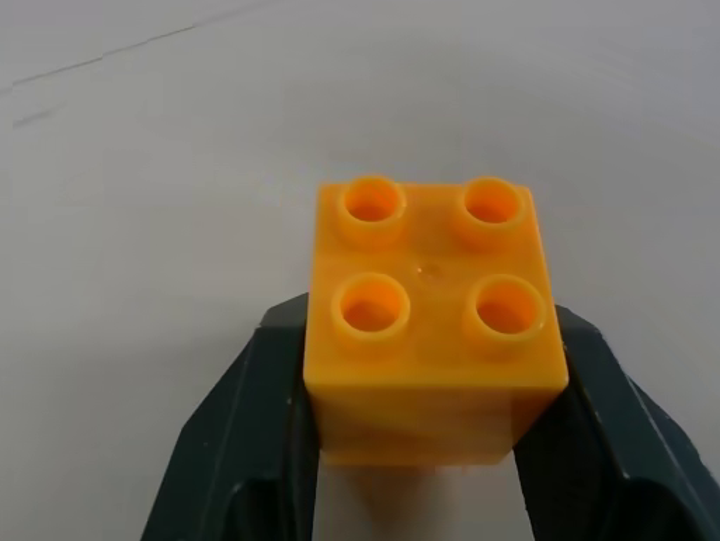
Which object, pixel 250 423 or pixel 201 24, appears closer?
pixel 250 423

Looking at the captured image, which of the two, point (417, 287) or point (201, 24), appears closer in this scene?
point (417, 287)

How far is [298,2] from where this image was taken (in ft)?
0.579

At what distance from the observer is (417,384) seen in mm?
66

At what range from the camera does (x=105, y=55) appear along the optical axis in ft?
0.511

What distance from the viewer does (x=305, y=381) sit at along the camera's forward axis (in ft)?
0.219

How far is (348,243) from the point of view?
0.250ft

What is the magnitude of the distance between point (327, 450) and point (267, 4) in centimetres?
14.6

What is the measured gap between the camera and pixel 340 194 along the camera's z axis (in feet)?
0.251

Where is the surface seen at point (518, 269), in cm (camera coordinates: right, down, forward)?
(2.1, 0.0, 7.4)

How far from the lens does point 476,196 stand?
7.8 centimetres

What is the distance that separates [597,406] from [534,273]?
1.9 centimetres

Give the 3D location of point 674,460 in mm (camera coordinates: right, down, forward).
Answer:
(34, 20, 58)

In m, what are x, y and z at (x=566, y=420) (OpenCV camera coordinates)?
(0.025, 0.018, 0.066)

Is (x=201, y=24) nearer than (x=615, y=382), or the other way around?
(x=615, y=382)

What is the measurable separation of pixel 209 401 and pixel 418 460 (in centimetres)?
3.4

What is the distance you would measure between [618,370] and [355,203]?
0.041 meters

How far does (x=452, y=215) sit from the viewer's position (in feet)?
0.256

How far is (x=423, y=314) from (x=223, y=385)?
0.085ft

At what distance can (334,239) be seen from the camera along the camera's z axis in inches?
3.02

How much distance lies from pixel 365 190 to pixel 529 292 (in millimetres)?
27
